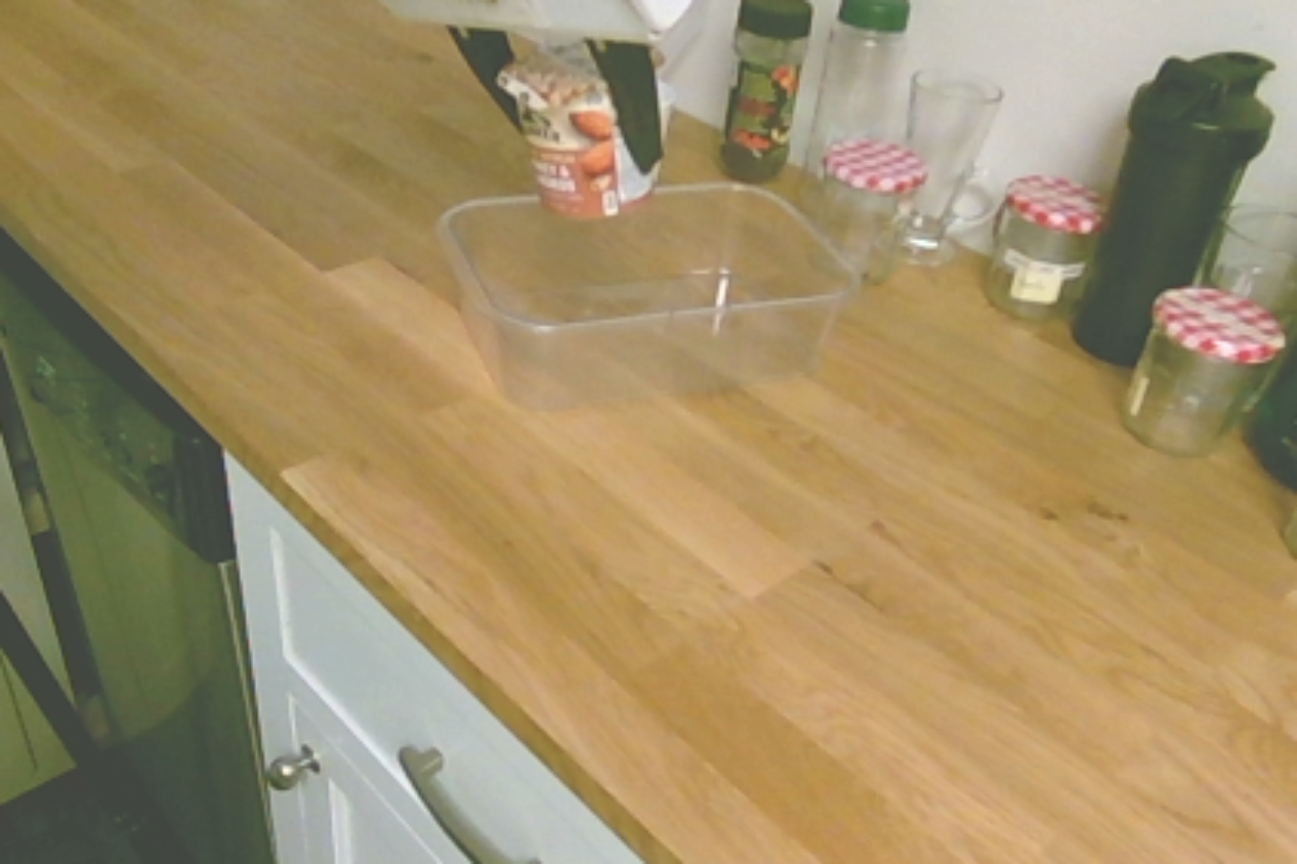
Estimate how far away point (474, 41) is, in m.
0.675
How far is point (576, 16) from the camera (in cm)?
59.9
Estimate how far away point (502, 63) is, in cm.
68.2
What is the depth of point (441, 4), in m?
0.651
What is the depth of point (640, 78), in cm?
64.2
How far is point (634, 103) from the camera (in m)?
0.645
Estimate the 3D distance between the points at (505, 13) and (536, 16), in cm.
2.1
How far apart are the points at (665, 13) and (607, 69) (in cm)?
6.9
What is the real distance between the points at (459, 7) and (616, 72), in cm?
9.3
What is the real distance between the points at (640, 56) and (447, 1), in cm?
10.9
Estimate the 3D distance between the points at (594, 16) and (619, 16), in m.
0.016
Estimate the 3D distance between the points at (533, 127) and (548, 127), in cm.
1.4
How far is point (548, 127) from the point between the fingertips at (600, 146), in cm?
3.8
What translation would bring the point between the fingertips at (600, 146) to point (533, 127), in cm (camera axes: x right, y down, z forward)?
-4.0, -1.2, 0.4
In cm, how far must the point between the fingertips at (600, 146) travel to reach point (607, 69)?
8.3
